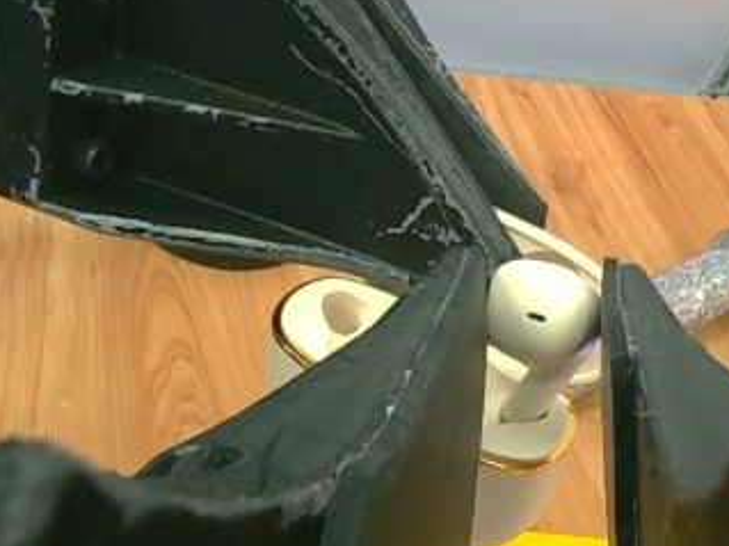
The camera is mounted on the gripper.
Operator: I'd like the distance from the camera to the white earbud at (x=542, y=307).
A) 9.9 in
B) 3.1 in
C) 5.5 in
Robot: C) 5.5 in
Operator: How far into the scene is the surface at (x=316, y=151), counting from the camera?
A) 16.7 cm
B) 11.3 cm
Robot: A) 16.7 cm
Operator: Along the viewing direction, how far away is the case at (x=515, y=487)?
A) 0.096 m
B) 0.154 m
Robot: B) 0.154 m
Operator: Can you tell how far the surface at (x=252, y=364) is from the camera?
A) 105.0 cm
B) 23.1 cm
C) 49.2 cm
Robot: C) 49.2 cm
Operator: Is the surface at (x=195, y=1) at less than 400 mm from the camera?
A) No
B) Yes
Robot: B) Yes
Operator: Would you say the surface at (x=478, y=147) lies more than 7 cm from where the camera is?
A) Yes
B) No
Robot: A) Yes
